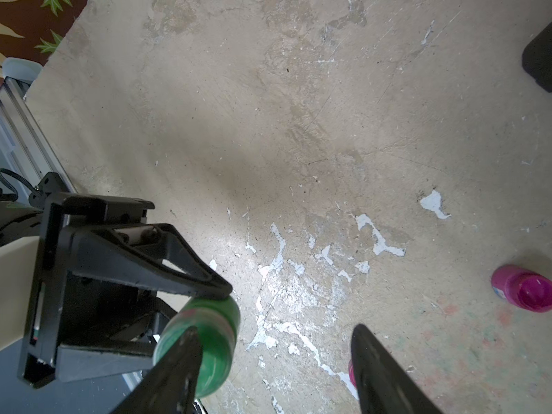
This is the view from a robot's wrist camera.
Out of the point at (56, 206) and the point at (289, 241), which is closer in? the point at (56, 206)
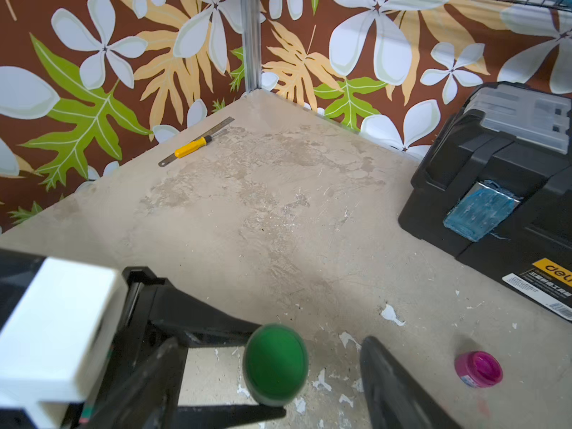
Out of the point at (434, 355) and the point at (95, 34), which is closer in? the point at (434, 355)
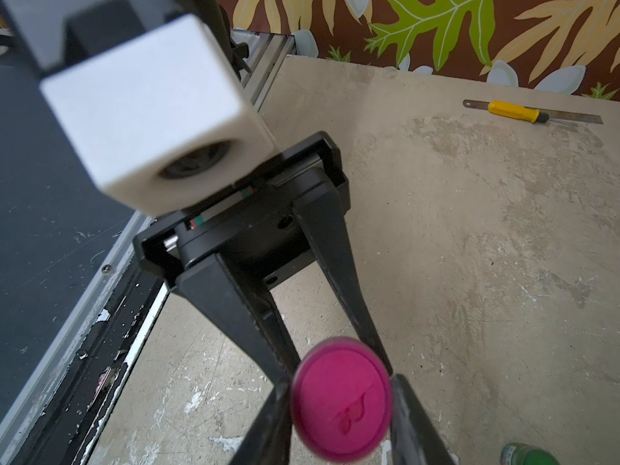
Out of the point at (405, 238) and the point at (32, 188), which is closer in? the point at (405, 238)
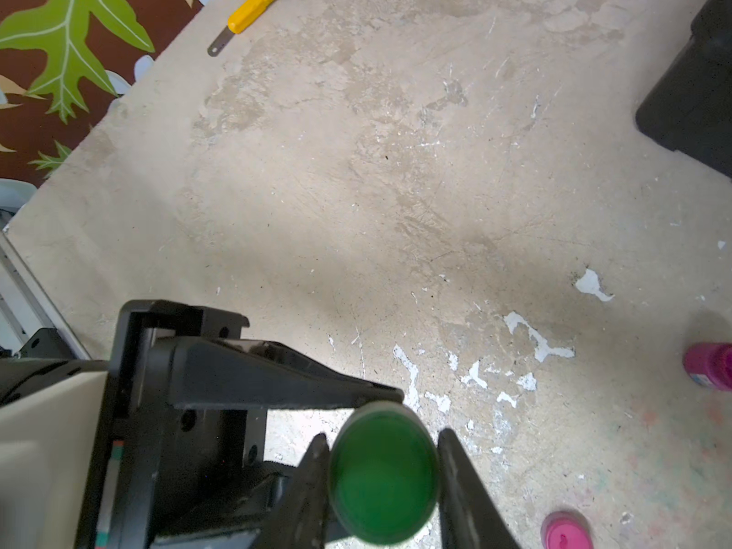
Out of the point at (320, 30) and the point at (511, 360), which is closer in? the point at (511, 360)
